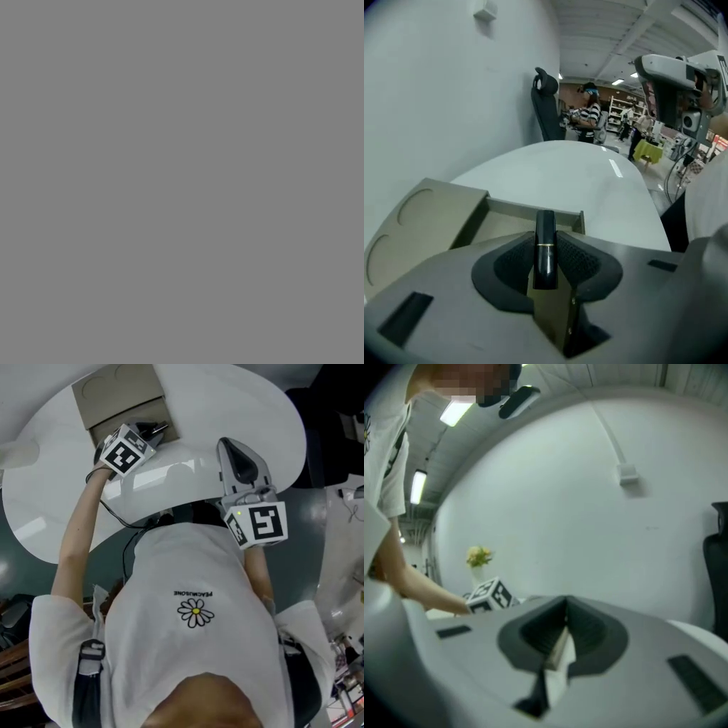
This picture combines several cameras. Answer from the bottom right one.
A string stretched from the spot at pixel (597, 593) to the spot at pixel (612, 555) would measure 19cm.
Relative to the camera, the spot at pixel (597, 593) sits at a depth of 45cm.
The distance between the lens and the spot at pixel (612, 555) is 42cm.
